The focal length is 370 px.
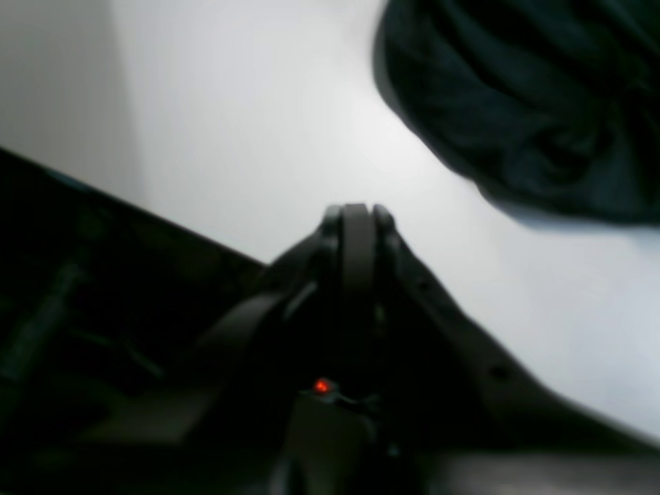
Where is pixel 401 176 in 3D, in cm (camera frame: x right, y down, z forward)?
(4.1, -4.1, 21.4)

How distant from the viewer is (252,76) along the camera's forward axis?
0.220m

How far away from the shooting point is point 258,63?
0.728 feet

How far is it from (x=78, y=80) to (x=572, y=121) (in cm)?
28.7

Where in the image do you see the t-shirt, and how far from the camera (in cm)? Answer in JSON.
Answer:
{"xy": [576, 102], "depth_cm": 22.6}

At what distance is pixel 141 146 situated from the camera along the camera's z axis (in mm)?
206

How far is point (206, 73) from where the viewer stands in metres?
0.218

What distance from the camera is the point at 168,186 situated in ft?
0.667

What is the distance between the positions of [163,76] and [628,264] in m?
0.293

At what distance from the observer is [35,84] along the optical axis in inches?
8.22

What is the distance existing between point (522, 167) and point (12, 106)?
0.282 m

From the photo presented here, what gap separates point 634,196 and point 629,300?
6.3 centimetres

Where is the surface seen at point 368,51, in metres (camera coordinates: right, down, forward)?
(0.024, -0.120, 0.229)

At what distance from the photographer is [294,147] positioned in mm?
213

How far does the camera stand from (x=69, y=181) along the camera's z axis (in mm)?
202
